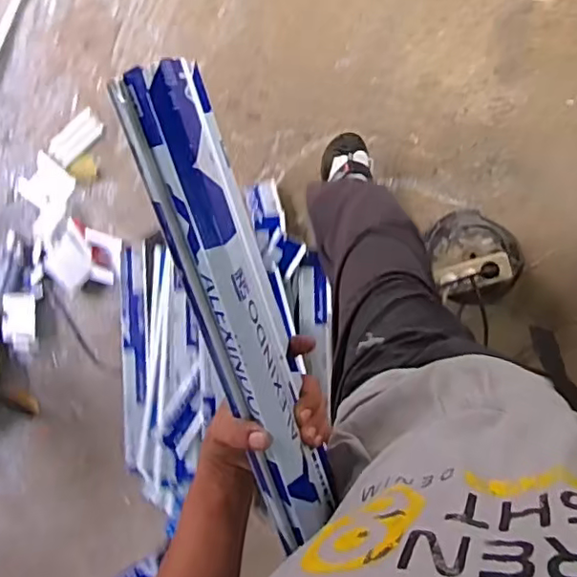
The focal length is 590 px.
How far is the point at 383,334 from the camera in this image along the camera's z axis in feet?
2.153

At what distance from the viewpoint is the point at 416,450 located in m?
0.418

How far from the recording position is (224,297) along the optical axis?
1.502 ft

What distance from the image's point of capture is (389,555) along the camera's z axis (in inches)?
11.72

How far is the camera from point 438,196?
4.555 ft

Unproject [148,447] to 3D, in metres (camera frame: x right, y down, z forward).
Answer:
(-0.337, 0.383, 1.415)

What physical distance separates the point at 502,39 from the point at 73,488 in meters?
1.518

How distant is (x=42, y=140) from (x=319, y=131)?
2.347 ft

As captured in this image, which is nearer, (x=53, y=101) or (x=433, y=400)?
(x=433, y=400)

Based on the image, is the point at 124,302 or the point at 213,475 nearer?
the point at 213,475

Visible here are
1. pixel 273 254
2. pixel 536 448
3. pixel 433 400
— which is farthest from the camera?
pixel 273 254

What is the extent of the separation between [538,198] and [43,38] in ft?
4.264

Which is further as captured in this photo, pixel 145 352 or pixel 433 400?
pixel 145 352

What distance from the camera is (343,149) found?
4.371 ft

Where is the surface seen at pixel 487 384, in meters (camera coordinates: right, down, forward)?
(0.172, 0.083, 0.509)

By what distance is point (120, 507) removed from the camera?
1489 millimetres

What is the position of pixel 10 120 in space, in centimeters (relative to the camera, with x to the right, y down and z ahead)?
(-72.5, -43.6, 153.0)

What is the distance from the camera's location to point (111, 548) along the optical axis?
147.5cm

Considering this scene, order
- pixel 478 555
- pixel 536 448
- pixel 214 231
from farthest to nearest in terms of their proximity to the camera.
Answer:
pixel 214 231
pixel 536 448
pixel 478 555

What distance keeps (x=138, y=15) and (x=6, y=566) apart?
141.8 centimetres

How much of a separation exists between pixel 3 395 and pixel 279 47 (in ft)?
3.612

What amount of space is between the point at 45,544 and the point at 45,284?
65.3 cm

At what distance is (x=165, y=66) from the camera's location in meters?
0.403
